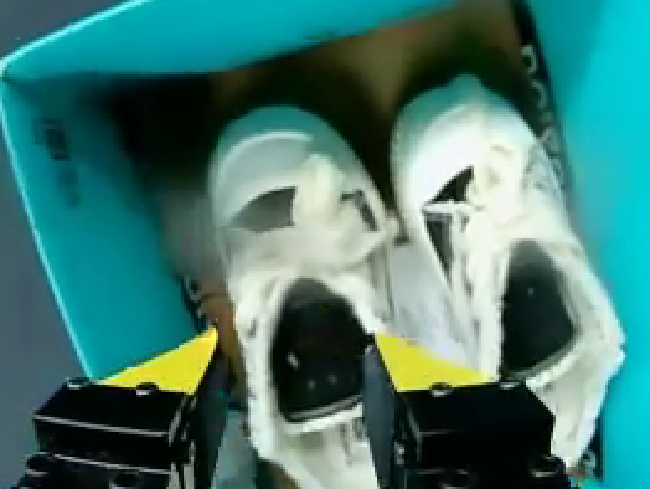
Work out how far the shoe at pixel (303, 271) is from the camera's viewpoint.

254 mm or so.

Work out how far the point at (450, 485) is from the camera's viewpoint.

77 mm or so.

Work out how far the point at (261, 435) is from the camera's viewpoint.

248 mm or so.

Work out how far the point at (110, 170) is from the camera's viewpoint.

262 mm or so.

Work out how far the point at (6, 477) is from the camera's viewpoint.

369 mm or so.

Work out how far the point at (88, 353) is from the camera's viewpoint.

188 mm or so.

